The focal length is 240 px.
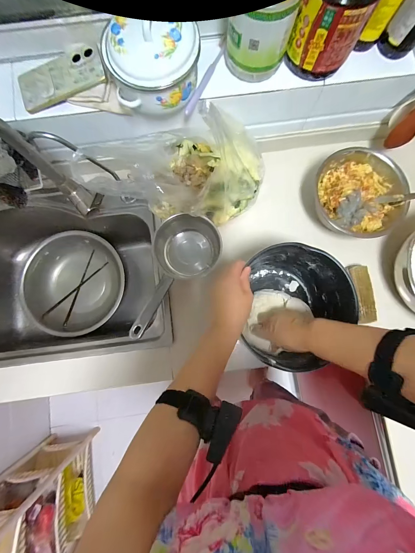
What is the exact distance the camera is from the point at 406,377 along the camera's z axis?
0.263 metres

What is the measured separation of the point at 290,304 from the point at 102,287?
587 mm

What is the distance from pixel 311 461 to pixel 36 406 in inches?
60.71

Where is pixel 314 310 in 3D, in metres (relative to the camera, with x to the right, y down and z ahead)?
(0.256, 0.081, 0.567)

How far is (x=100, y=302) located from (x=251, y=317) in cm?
51.6

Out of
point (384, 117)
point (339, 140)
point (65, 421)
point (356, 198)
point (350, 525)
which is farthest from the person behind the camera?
point (65, 421)

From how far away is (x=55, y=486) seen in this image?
36.86 inches

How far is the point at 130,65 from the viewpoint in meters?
0.385

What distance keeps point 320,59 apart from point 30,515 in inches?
61.40

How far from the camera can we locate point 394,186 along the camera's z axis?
56.8cm

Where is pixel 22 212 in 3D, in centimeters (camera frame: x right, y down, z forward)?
(-58.7, -20.4, 75.0)

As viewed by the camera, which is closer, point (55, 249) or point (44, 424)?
point (55, 249)

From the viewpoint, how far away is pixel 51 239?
29.47 inches

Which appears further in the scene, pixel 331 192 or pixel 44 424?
pixel 44 424

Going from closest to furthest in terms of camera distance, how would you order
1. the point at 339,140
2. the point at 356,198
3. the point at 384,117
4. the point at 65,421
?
the point at 356,198, the point at 384,117, the point at 339,140, the point at 65,421

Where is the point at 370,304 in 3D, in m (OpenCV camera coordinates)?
(0.378, 0.064, 0.549)

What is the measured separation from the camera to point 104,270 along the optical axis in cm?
77.1

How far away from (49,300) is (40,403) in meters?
1.003

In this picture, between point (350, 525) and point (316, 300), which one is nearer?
point (350, 525)

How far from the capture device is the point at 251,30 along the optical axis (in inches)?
15.18

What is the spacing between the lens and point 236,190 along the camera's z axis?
0.564 metres

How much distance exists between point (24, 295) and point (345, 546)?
851 mm

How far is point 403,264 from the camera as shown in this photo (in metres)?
0.534
